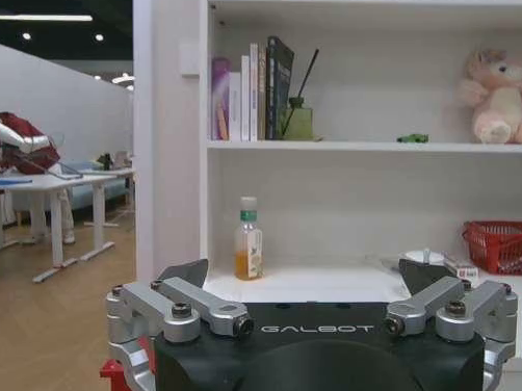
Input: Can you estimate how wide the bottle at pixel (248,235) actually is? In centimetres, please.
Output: approximately 6.4 centimetres
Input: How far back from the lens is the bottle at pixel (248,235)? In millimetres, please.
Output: approximately 1009 millimetres
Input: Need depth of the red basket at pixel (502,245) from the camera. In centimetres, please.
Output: approximately 105.8 centimetres
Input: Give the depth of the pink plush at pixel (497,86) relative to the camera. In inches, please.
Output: approximately 43.6 inches
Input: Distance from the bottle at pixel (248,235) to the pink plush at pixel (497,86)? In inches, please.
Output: approximately 30.7 inches
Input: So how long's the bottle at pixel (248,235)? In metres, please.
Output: approximately 0.207 metres
